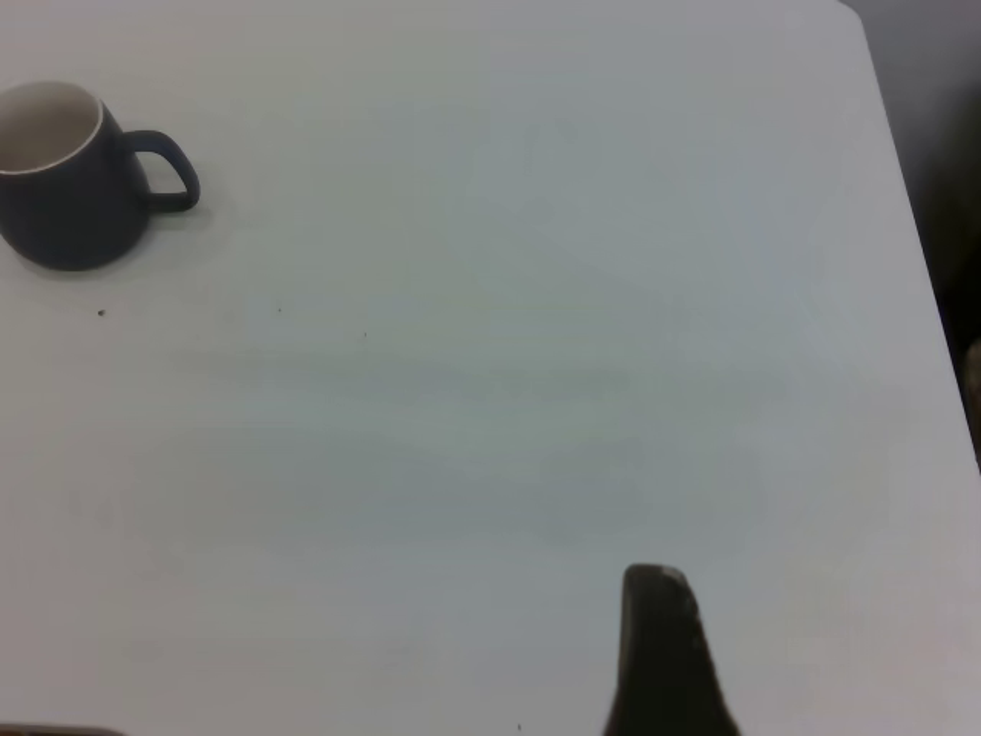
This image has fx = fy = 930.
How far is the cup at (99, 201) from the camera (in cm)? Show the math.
True span ≈ 10.4 cm
Edges: (99, 98), (99, 266)
Apparent span = 266 − 98 = 168 px
Depth = focal length × true span ÷ apparent span = 930 × 10.4 ÷ 168 = 57.6 cm
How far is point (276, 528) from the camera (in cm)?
50.1
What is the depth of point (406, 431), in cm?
53.2
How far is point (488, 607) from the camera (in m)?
0.478
